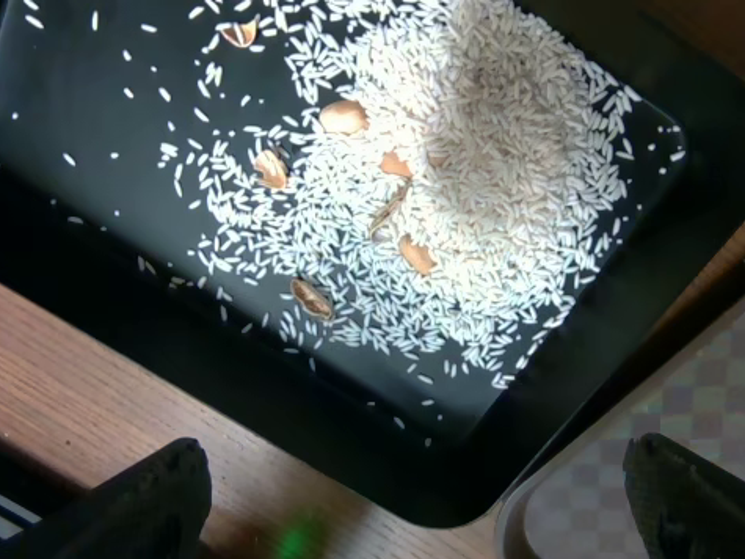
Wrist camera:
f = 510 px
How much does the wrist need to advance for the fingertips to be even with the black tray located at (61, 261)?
About 11.7 cm
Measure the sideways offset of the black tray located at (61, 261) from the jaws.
Left 14.2 cm
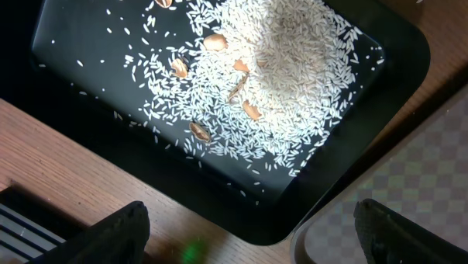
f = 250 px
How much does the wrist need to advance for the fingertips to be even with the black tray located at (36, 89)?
About 12.1 cm
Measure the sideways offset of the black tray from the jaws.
Left 17.1 cm
